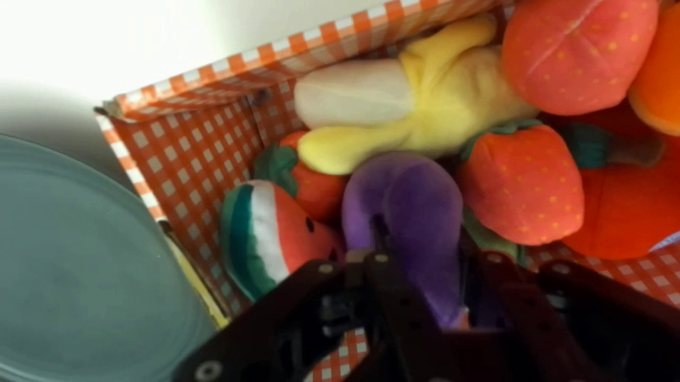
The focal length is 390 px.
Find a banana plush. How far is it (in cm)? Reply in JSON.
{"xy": [451, 101], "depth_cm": 18.6}
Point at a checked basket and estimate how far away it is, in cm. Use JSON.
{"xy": [233, 66], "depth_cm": 13.1}
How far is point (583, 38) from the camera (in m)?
0.15
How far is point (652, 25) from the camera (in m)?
0.15
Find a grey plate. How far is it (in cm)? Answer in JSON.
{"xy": [90, 265], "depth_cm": 27.9}
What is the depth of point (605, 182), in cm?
19.0
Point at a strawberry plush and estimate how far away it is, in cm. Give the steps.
Location: (523, 185)
Opposite edges: (500, 134), (545, 243)
Size in the image = √((545 - 500)² + (243 - 134)²) = 118 px
Physical size ≈ 5.7 cm
Distance = focal length · physical size / size in the image = 390 · 5.7 / 118 = 18.8 cm
